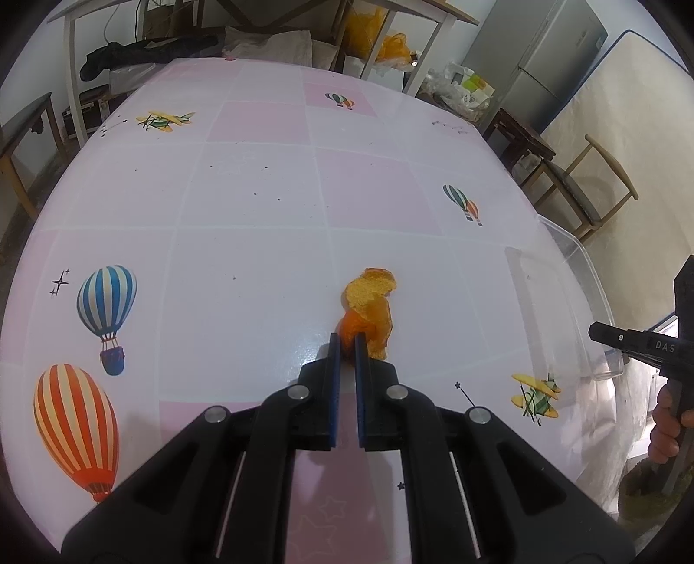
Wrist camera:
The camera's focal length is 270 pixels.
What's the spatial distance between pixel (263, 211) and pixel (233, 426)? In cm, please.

That's roughly 13.1 cm.

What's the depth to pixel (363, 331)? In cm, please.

About 12.8 cm from the camera.

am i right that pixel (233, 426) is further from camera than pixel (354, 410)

No

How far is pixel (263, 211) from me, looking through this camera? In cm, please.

I'd say 16.2 cm.

